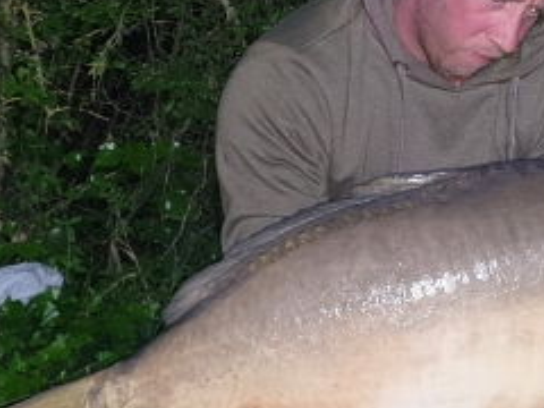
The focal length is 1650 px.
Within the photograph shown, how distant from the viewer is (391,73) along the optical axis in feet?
8.59

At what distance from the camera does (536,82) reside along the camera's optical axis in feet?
8.67

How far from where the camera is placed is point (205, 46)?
4.23 metres

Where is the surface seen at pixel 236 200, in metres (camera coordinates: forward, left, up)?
(2.54, 0.05, 0.01)

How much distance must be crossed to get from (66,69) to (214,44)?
0.37 m

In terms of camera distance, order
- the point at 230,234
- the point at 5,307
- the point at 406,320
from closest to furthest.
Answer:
the point at 406,320
the point at 230,234
the point at 5,307

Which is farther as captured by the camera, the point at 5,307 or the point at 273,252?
the point at 5,307

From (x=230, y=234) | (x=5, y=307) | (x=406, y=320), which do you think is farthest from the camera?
(x=5, y=307)

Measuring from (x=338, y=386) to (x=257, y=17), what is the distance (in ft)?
7.81

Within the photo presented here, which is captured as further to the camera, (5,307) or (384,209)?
(5,307)

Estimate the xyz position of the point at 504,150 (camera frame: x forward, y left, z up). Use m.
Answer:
(2.64, -0.37, 0.09)

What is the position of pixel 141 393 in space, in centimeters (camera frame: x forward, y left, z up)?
(197, 15, -22)

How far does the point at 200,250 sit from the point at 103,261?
1.07ft

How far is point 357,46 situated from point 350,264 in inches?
28.0

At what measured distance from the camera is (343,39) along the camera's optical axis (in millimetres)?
2631

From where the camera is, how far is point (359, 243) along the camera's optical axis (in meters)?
2.00

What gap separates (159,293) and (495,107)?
172 centimetres

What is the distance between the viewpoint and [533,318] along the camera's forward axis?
78.1 inches

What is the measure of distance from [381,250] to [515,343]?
20cm

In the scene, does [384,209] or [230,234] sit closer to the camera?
[384,209]

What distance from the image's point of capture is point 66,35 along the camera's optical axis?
14.3 feet

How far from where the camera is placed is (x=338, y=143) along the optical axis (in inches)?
103

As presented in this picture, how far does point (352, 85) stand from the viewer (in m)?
2.61
